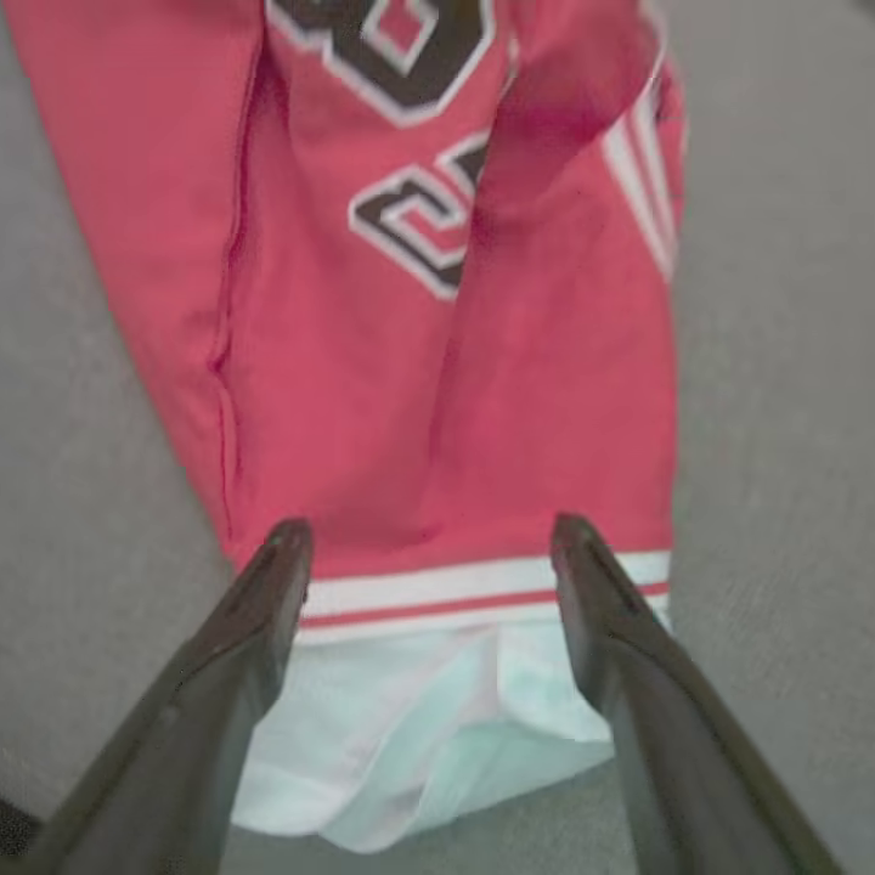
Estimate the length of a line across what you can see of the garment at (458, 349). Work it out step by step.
Physical size ≈ 14.9 cm
Edges: (168, 431), (671, 289)
Apparent size = √((671 − 168)² + (431 − 289)²) = 523 px
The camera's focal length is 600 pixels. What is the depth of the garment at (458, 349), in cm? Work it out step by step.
Distance = focal length × physical size / apparent size = 600 × 14.9 / 523 = 17.1 cm
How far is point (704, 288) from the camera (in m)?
0.212
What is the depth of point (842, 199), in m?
0.234
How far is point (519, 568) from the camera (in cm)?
16.1
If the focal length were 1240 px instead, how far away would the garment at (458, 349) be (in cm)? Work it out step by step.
Distance = focal length × physical size / apparent size = 1240 × 14.9 / 523 = 35.3 cm
